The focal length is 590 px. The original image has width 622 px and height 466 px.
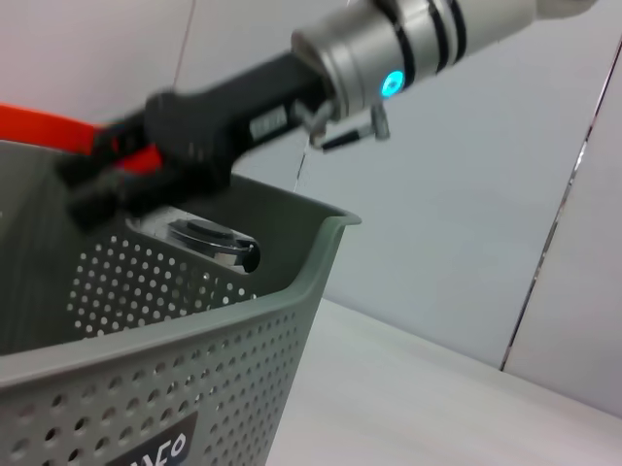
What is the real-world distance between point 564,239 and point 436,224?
16.5 cm

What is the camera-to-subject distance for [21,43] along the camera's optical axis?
44.3cm

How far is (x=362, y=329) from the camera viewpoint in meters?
0.816

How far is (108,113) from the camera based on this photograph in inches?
20.93

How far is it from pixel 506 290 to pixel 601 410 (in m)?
0.192

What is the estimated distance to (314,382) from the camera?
59.0 centimetres

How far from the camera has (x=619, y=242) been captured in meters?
0.757

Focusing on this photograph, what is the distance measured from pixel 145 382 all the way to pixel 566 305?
0.716m

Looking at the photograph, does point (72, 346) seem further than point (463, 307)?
No

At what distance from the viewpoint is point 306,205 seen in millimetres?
375

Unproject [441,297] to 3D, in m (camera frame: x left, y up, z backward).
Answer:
(-0.196, -0.088, -0.849)

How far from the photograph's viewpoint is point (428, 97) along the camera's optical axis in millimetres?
832

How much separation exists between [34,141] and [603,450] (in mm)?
629

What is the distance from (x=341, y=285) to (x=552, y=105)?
15.17 inches

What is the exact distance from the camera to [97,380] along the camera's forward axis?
0.558 ft

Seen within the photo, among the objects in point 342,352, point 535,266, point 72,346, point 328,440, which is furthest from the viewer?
point 535,266

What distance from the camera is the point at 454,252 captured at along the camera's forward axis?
32.92 inches

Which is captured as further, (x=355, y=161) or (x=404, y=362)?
(x=355, y=161)

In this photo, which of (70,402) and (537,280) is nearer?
(70,402)

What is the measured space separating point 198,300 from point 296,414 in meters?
0.163

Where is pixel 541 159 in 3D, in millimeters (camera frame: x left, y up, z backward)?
(-311, 101, -783)

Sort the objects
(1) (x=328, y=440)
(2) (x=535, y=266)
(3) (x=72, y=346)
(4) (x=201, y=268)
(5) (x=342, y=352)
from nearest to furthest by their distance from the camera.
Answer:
1. (3) (x=72, y=346)
2. (4) (x=201, y=268)
3. (1) (x=328, y=440)
4. (5) (x=342, y=352)
5. (2) (x=535, y=266)

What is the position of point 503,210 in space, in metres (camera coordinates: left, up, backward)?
(-0.270, 0.036, -0.806)
